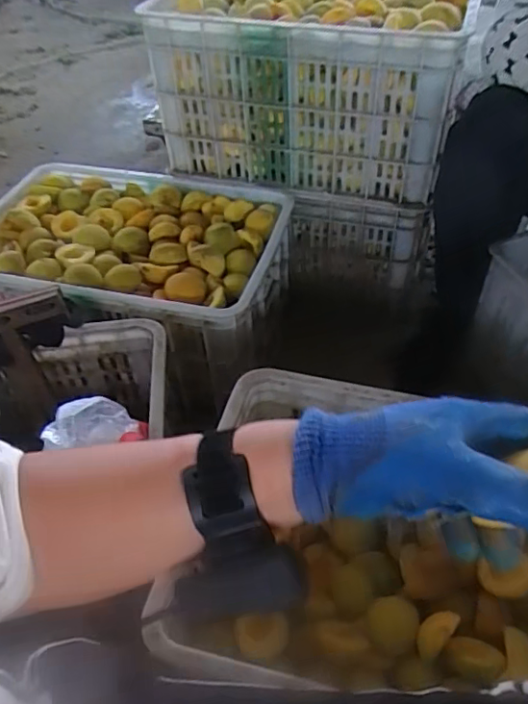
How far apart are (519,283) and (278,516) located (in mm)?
720

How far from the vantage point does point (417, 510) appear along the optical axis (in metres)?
0.27

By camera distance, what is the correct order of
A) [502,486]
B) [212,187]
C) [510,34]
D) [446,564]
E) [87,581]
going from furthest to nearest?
[212,187] → [510,34] → [446,564] → [87,581] → [502,486]

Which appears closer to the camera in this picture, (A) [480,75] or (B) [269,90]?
(A) [480,75]

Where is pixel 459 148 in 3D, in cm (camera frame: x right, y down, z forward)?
(31.2, -32.3, 88.1)

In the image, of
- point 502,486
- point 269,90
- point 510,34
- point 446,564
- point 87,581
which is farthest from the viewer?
point 269,90

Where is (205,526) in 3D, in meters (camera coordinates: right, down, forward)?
(-0.032, 0.095, 0.294)

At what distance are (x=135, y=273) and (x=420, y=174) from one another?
0.51m

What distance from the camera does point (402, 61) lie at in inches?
33.03

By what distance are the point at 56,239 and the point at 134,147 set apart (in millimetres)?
948

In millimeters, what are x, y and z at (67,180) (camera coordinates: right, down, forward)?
(-370, -322, 1070)

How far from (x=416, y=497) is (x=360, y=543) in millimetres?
446

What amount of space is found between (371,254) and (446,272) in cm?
15.1

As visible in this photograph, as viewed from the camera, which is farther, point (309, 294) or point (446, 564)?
point (309, 294)

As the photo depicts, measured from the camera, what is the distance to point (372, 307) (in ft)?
3.80

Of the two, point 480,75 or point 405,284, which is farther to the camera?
point 405,284

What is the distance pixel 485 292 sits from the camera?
972mm

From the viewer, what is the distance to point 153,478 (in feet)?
0.99

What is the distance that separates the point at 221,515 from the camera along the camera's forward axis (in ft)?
0.95

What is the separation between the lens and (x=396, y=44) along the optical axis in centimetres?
83.6

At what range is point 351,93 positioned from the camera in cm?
90.8

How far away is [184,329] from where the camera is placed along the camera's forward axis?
835mm

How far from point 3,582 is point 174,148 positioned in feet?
3.17
